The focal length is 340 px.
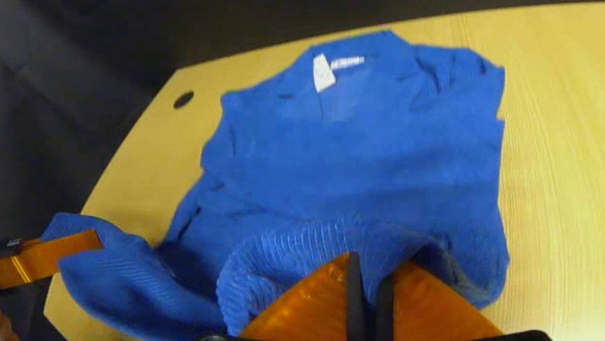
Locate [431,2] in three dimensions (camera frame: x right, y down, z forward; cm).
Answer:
(20.8, -31.5, 45.0)

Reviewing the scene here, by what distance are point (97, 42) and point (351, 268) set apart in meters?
0.868

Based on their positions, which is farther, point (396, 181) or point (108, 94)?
point (108, 94)

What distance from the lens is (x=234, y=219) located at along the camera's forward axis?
374 millimetres

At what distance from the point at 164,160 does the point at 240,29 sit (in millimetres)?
326

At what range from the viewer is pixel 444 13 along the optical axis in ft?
1.528

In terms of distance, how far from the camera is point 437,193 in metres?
0.273

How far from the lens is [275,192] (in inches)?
13.89

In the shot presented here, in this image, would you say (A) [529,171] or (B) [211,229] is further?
(B) [211,229]

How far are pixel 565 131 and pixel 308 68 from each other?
0.396 m

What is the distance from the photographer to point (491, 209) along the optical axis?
0.244 m

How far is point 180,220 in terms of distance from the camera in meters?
0.399

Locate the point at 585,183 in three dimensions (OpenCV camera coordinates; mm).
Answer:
(262, 27, 227)

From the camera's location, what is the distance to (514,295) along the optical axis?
0.212 m

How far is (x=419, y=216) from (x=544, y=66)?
0.955 ft

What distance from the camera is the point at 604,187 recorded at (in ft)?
0.699

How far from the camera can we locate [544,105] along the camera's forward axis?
0.963 feet

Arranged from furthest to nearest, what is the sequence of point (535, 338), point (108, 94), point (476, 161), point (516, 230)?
point (108, 94)
point (476, 161)
point (516, 230)
point (535, 338)

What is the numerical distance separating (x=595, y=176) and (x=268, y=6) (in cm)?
58.4

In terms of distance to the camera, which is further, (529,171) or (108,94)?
(108,94)

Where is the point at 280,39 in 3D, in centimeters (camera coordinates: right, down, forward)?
(-5.2, -29.2, 61.3)

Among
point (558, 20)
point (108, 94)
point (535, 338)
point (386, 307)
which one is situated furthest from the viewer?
point (108, 94)

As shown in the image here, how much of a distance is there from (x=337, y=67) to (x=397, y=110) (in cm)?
16.2
